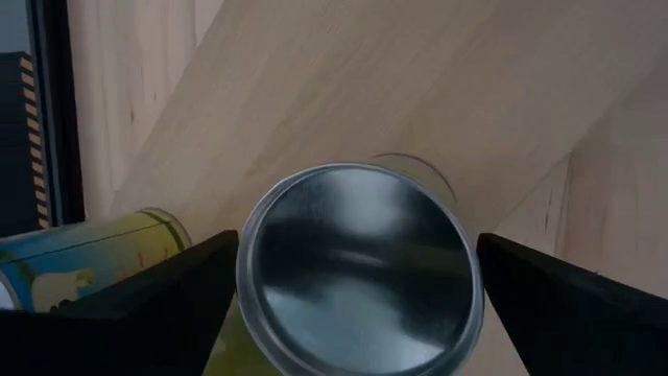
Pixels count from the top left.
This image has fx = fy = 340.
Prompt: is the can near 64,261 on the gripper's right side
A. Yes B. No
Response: B. No

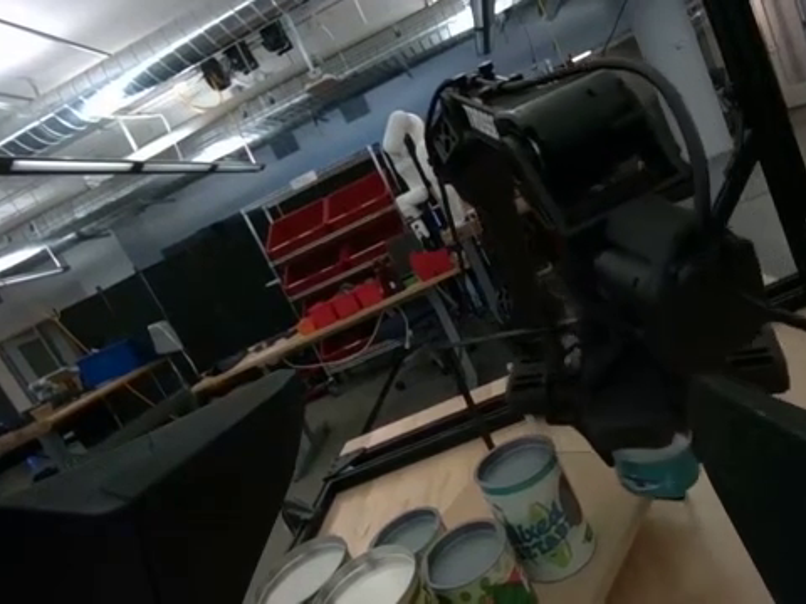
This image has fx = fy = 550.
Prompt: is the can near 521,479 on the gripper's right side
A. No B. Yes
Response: B. Yes

